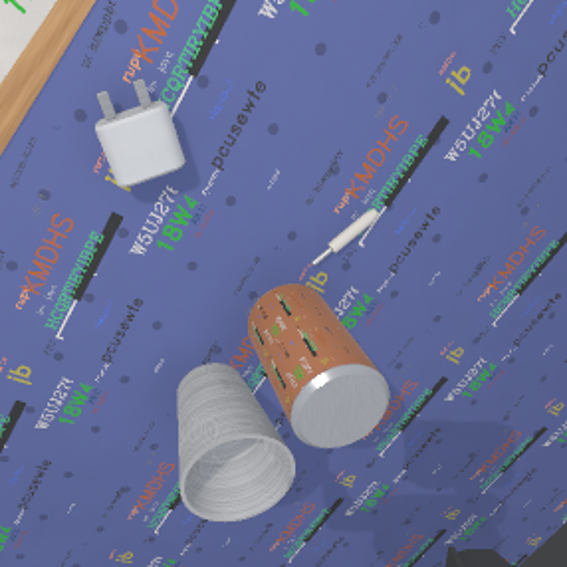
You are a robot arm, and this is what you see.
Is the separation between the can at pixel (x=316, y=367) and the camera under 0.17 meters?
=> No
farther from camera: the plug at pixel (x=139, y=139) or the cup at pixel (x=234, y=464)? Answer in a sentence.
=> The cup is deeper.
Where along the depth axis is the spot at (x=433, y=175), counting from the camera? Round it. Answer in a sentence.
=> It's roughly 0.43 meters from the lens.
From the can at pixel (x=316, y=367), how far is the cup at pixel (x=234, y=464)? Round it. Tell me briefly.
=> Around 0.14 meters.
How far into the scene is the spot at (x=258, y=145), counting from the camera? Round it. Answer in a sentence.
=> It's about 0.38 meters away.
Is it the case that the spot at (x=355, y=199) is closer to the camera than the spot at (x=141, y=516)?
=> Yes
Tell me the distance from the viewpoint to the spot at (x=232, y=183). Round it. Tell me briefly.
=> Roughly 0.39 meters.
